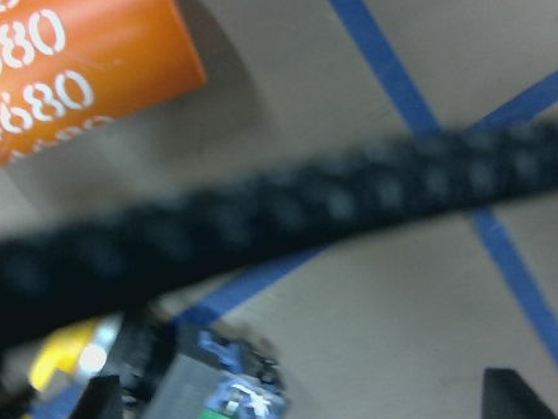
<question>Looking at this wrist-camera photo, should the end effector go up or down to be pointed right at the orange cylinder?
A: up B: down</question>
<answer>A</answer>
<question>The orange cylinder sideways from the fingers: how far?
A: left by 58 mm B: right by 58 mm</question>
<answer>A</answer>
